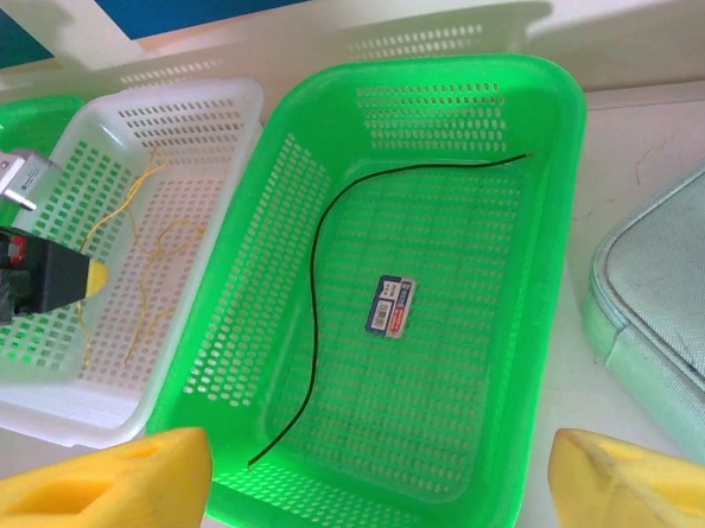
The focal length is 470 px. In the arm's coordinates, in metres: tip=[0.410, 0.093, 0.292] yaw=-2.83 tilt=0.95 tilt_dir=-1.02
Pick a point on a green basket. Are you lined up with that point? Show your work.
Green basket: pixel (398, 471)
Going straight down, the gripper lands at: (485, 487)
Gap right in the picture ≈ -0.074 m
Gap up in the picture ≈ 0.014 m
Picture right, in the arm's axes = (cos(yaw), sin(yaw)) = (cos(-2.83), sin(-2.83)) = (-0.952, -0.307)
Picture up, in the arm's axes = (-sin(yaw), cos(yaw)) = (0.307, -0.952)
Move = gap right · picture right + gap up · picture up = -0.074 · (-0.952, -0.307) + 0.014 · (0.307, -0.952) = (0.075, 0.009) m
Goal = tip + move = (0.410, 0.093) + (0.075, 0.009) = (0.485, 0.102) m
Length of the move = √(0.075² + 0.009²) = 0.076 m
Lined up (within 0.02 m)? 0.076 ≥ 0.02, so no
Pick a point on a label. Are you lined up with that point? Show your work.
Label: pixel (391, 305)
Going straight down, the gripper lands at: (485, 487)
Gap right in the picture ≈ -0.078 m
Gap up in the picture ≈ 0.150 m
Picture right, in the arm's axes = (cos(yaw), sin(yaw)) = (cos(-2.83), sin(-2.83)) = (-0.952, -0.307)
Picture up, in the arm's axes = (-sin(yaw), cos(yaw)) = (0.307, -0.952)
Move = gap right · picture right + gap up · picture up = -0.078 · (-0.952, -0.307) + 0.150 · (0.307, -0.952) = (0.120, -0.119) m
Goal = tip + move = (0.410, 0.093) + (0.120, -0.119) = (0.530, -0.026) m
Length of the move = √(0.120² + (-0.119)²) = 0.169 m
Lined up (within 0.02 m)? 0.169 ≥ 0.02, so no
